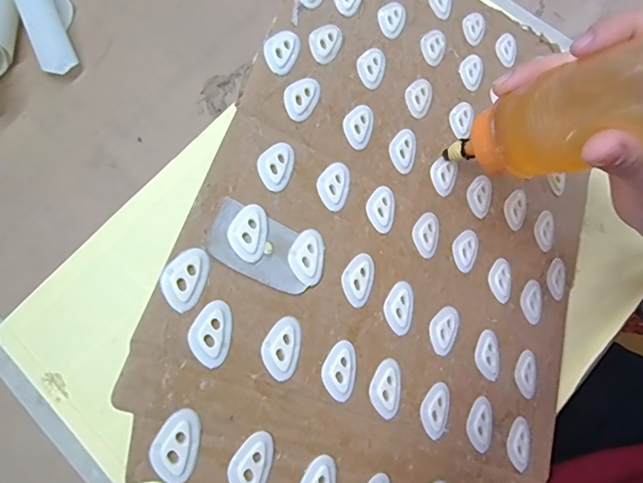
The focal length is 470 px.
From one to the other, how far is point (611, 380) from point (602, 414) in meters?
0.04

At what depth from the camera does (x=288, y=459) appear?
206 millimetres

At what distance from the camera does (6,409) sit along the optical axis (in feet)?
1.06

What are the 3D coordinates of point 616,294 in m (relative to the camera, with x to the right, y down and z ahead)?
(0.200, 0.036, 0.311)

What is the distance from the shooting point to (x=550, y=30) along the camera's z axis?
1.154 feet

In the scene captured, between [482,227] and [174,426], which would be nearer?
[174,426]

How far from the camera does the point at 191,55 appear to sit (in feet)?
1.22

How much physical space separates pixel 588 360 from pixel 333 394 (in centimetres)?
18.9

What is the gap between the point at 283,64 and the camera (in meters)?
0.23

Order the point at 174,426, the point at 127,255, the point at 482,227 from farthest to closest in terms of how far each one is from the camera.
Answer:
1. the point at 127,255
2. the point at 482,227
3. the point at 174,426

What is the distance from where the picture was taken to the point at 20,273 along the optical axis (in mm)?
345

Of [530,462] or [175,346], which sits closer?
[175,346]

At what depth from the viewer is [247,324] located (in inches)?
8.11

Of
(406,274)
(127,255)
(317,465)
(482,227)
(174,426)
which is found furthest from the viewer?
(127,255)

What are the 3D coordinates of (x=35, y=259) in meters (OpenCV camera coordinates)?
(-0.206, 0.012, 0.347)

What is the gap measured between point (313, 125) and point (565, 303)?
20.1 centimetres

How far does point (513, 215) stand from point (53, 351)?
0.32 metres

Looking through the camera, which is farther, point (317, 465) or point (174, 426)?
point (317, 465)

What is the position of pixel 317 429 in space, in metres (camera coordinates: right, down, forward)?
(-0.001, 0.083, 0.212)

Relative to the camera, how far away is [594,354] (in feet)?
0.99

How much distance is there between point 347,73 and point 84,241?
231mm

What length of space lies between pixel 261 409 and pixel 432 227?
0.13 metres

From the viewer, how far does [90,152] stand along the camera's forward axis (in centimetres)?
35.7
